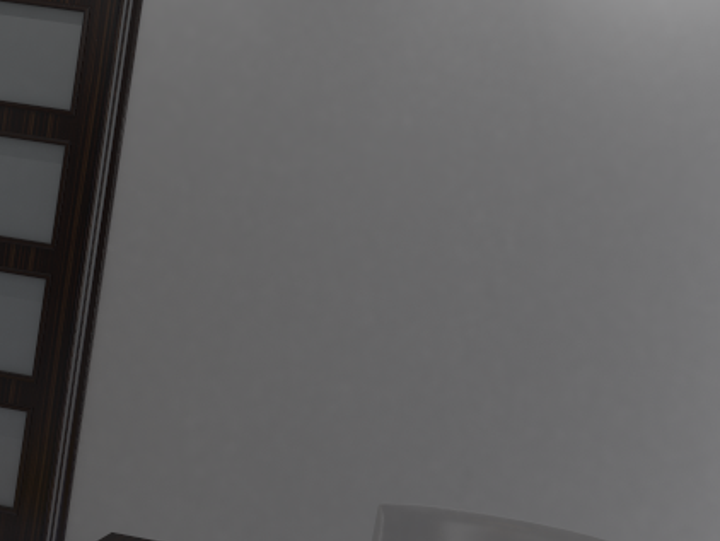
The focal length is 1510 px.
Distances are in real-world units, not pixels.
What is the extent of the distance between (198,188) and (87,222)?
391 mm

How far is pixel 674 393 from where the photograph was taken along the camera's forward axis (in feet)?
15.4

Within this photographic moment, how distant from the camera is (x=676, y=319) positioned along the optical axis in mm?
4702

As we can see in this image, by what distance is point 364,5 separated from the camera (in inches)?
190

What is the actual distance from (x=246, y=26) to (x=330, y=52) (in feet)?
0.95

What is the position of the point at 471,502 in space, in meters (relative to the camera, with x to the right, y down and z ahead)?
(0.35, 0.73, 4.81)

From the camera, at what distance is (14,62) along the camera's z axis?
5.06 m

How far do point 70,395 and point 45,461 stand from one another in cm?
25

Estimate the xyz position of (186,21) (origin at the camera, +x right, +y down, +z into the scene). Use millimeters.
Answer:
(-566, -814, 4924)

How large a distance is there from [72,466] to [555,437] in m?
1.59

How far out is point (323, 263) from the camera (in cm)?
487

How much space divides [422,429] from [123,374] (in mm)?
1003

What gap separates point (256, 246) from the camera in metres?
4.90

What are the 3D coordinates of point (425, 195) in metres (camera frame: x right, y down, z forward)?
(0.21, -0.24, 4.81)

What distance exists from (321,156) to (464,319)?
0.70 meters

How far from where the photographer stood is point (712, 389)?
4690mm

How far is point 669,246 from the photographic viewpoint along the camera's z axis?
185 inches

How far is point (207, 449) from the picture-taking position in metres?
4.94
